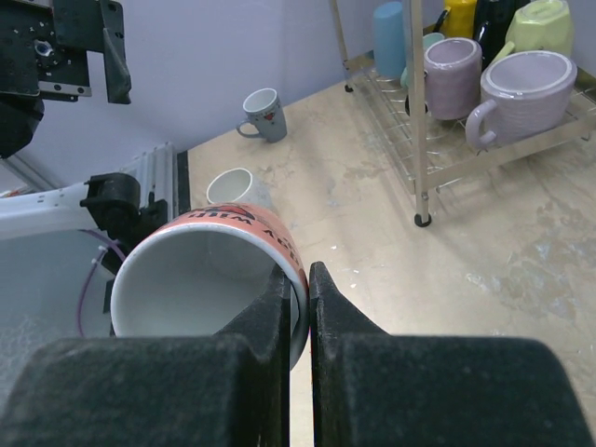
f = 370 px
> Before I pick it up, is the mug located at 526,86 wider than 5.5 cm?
Yep.
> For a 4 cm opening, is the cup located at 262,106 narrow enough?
Nope.
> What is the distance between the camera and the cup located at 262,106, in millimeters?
Around 707 mm.
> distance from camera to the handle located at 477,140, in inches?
Around 18.6 in.
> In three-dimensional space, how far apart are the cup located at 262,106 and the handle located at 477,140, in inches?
Around 15.9 in.
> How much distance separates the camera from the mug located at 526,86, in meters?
Around 0.429 m.
